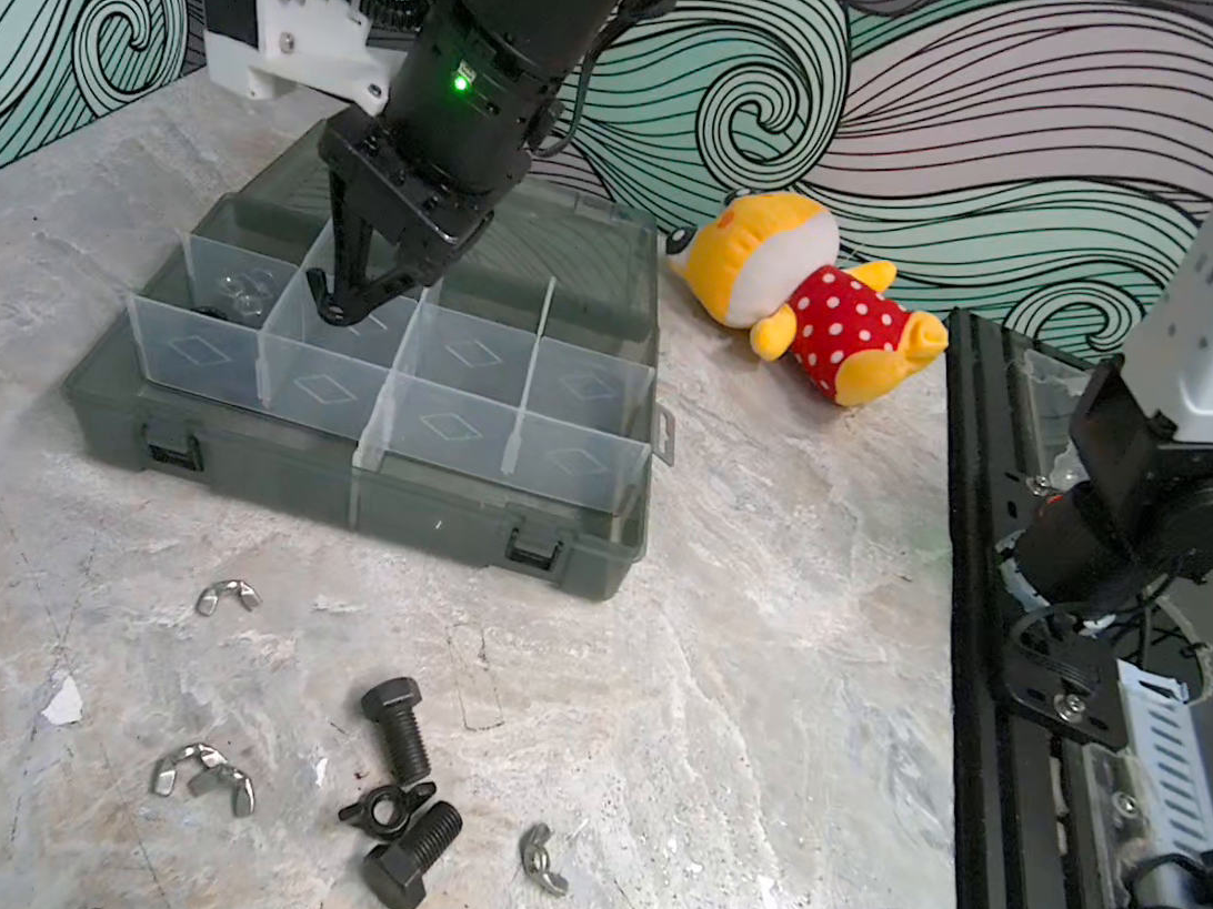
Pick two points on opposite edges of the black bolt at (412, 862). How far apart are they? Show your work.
Physical size ≈ 4.2 cm
Opposite edges: (376, 892), (462, 824)
Size in the image = √((462 − 376)² + (892 − 824)²) = 110 px
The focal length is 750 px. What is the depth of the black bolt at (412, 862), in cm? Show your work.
Distance = focal length × physical size / size in the image = 750 × 4.2 / 110 = 28.6 cm
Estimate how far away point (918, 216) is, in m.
0.651
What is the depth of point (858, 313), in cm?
52.5
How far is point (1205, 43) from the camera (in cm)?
52.6
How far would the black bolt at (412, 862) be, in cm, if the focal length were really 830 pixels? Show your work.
Distance = focal length × physical size / size in the image = 830 × 4.2 / 110 = 31.7 cm
